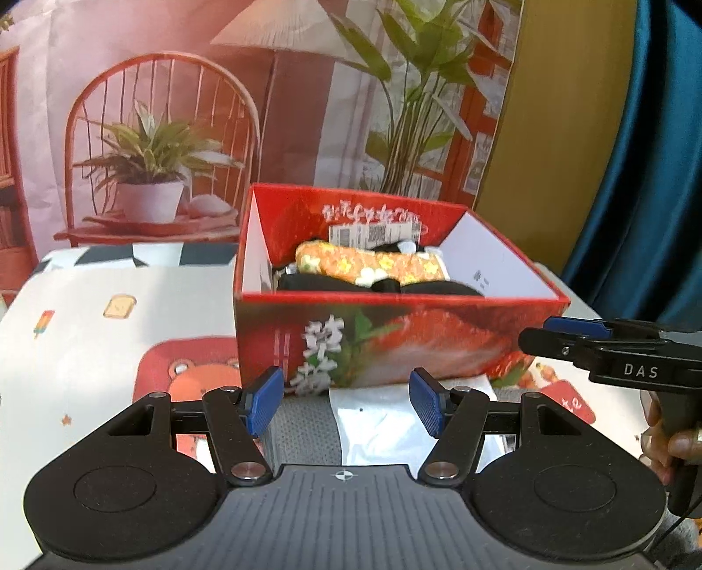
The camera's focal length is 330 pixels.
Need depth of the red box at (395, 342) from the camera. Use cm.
23.8 centimeters
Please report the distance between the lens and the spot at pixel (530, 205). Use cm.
66.3 centimeters
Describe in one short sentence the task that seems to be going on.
Hand-held grippers seem to be used to put items into a box or take them out.
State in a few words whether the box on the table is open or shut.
open at the top
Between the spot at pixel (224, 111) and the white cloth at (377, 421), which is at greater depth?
the spot at pixel (224, 111)
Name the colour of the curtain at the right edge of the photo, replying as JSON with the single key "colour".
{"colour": "blue"}
